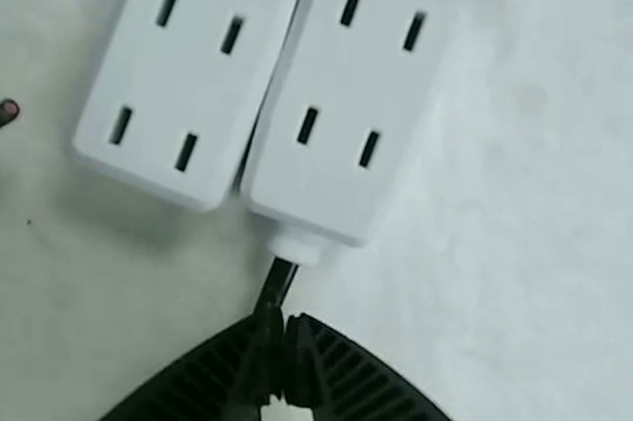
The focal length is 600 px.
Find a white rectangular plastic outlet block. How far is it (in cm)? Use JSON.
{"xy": [181, 80], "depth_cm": 10.7}
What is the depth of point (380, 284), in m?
0.136
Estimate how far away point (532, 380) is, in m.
0.141
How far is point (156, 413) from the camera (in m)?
0.097
